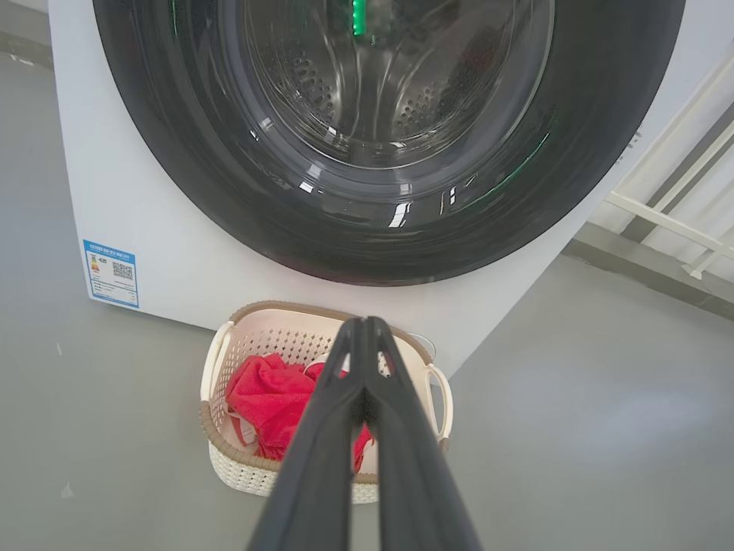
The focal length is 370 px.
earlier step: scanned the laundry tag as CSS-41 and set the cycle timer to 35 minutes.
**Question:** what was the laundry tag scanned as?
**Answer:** the laundry tag was scanned as CSS-41.

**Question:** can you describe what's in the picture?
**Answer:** a gripper reaches over a laundry basket on a grey floor, in front of a white front-loading machine with a big dark round door.

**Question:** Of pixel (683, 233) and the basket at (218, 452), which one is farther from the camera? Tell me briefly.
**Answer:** Probably pixel (683, 233).

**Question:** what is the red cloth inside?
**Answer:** the red cloth is in the cream basket with the brown rim.

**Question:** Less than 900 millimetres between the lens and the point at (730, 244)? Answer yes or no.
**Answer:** No.

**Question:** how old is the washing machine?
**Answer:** can't tell from a photo

